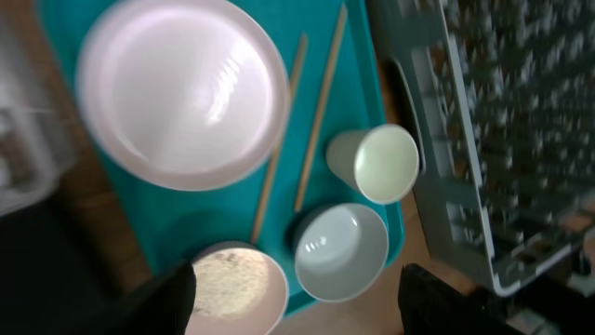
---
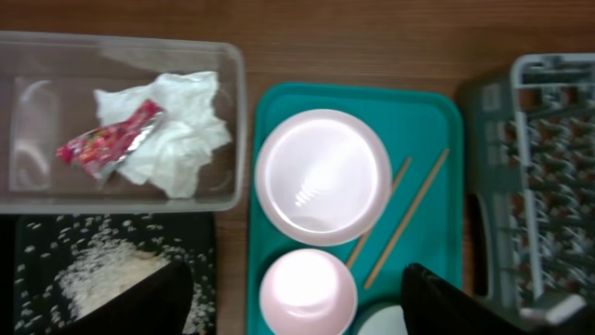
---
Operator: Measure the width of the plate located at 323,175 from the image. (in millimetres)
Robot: 192 mm.
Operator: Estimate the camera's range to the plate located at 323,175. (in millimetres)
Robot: 431 mm.
